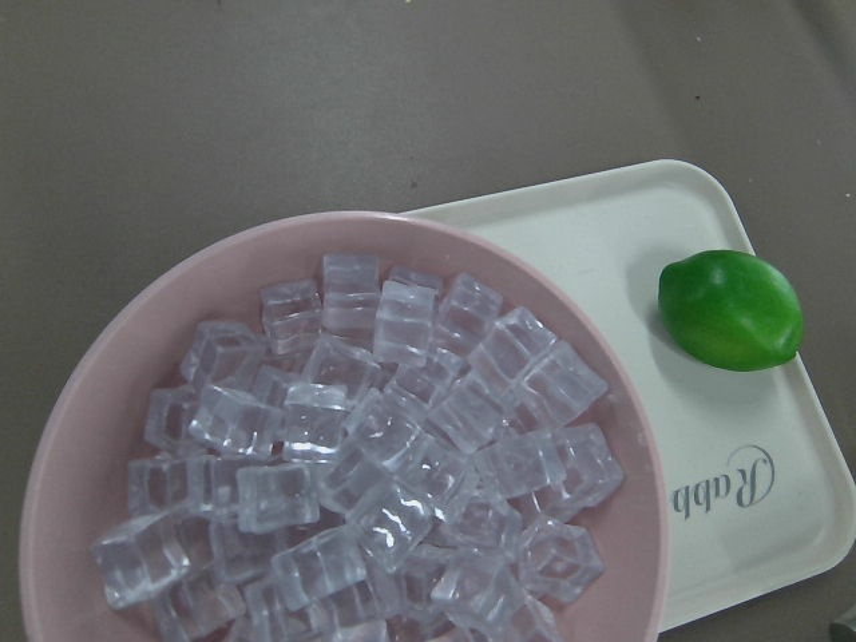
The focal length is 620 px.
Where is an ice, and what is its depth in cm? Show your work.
Location: (559, 561)
Edges: (521, 553), (603, 568)
Apparent span = √((603 − 521)² + (568 − 553)²) = 83 px
Actual span ≈ 2.9 cm
Distance = focal length × actual span / apparent span = 620 × 2.9 / 83 = 21.7 cm
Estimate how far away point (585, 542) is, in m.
0.229
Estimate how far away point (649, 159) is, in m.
0.355
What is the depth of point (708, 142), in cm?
36.3
